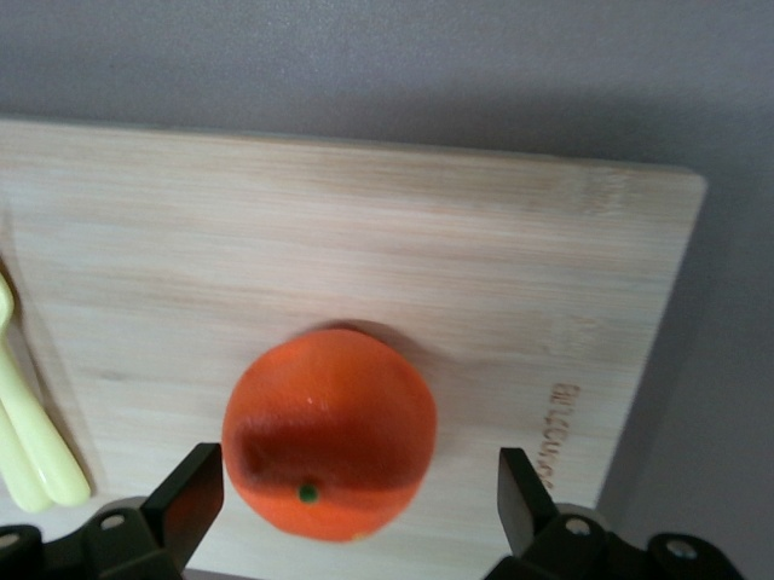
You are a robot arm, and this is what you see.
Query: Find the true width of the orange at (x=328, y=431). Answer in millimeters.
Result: 74 mm
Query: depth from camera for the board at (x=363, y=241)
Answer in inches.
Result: 7 in
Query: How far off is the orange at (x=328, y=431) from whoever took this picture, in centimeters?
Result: 15 cm
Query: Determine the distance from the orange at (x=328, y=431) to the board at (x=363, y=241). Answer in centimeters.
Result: 7 cm
